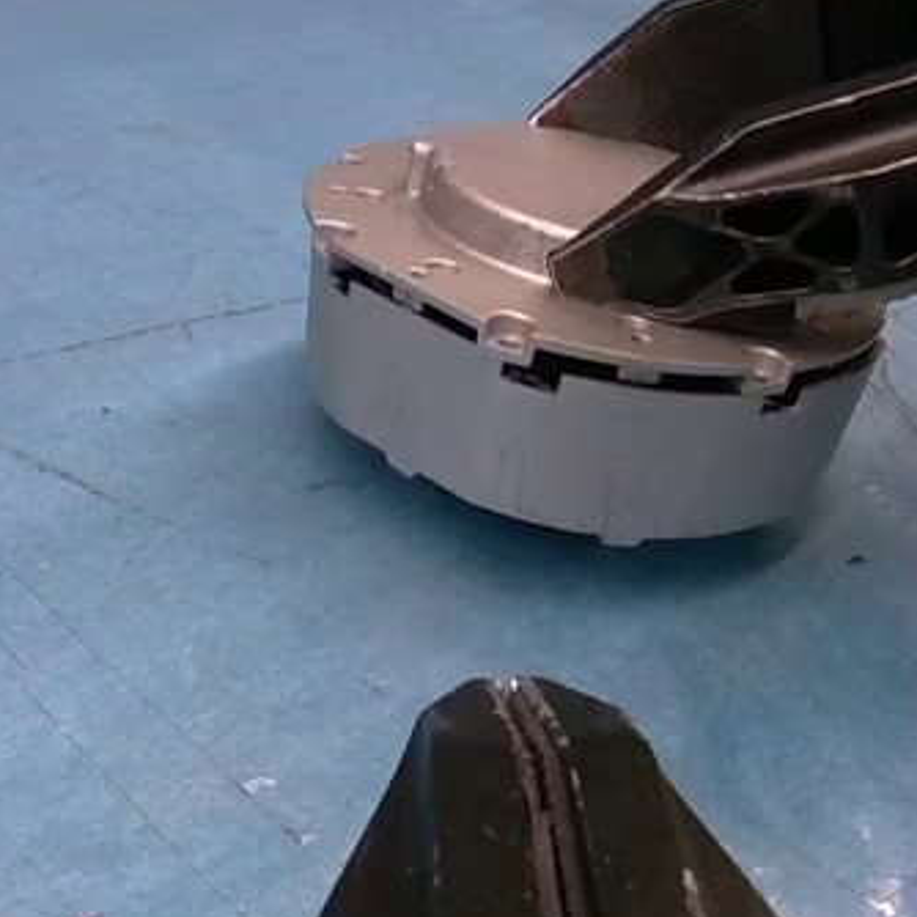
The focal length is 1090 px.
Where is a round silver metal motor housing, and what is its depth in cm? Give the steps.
Pixel: (566, 413)
Opposite edges: (315, 261), (853, 405)
Span in pixels = √((853 − 315)² + (405 − 261)²) = 557 px
True span ≈ 8.2 cm
Distance = focal length × true span / span in pixels = 1090 × 8.2 / 557 = 16.0 cm
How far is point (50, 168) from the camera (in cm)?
26.2
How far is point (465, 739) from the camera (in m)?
0.082
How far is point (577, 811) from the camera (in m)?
0.074
